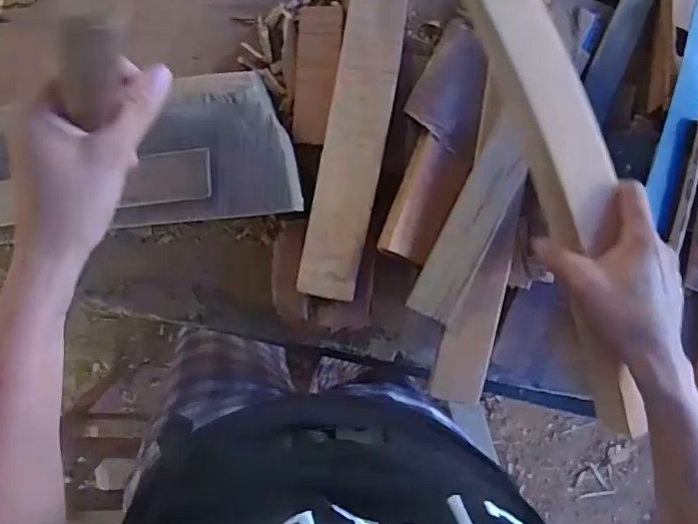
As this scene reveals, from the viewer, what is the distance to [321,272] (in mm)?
525

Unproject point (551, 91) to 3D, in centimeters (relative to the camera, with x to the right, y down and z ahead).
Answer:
(14.0, -12.2, 40.1)

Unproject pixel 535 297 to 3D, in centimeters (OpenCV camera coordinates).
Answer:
(17.8, 2.9, 57.4)

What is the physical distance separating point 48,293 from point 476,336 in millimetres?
362

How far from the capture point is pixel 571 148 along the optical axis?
0.402 meters

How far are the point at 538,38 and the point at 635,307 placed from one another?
0.193 metres

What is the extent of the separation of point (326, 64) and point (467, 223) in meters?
0.196

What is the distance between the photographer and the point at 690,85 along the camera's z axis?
537 mm

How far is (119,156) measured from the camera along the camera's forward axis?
0.292m

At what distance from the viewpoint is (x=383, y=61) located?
538 millimetres

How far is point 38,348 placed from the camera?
279 millimetres

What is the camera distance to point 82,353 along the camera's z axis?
48.97 inches

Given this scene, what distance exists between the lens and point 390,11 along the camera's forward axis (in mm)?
545

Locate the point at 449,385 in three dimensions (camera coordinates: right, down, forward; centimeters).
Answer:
(9.0, 10.8, 53.5)

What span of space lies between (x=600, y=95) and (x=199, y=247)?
1.428 ft

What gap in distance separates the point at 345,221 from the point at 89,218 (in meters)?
0.273

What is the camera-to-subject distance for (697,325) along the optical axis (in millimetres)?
584
